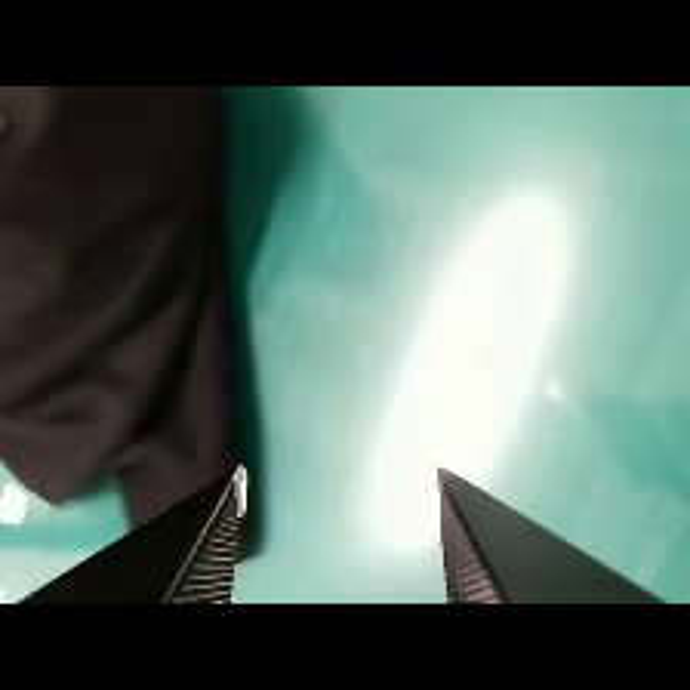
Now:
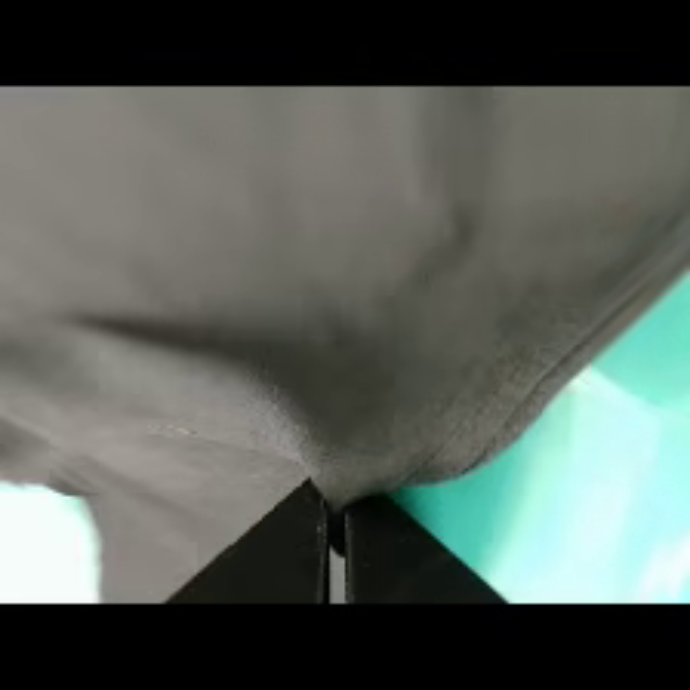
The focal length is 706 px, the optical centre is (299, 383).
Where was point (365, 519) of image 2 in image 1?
on the gripper
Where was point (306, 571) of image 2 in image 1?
on the gripper
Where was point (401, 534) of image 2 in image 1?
on the gripper
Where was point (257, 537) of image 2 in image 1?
on the gripper
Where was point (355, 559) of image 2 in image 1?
on the gripper
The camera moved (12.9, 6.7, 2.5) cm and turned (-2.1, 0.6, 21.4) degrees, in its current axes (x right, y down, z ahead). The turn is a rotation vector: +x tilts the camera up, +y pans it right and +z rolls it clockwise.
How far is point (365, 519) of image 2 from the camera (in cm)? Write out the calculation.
Match in image 1: it moves with the camera, so can't triangulate
Depth by eye: about 13.6 cm
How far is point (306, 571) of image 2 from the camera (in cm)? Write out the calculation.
Match in image 1: it moves with the camera, so can't triangulate
Depth by eye: about 11.3 cm
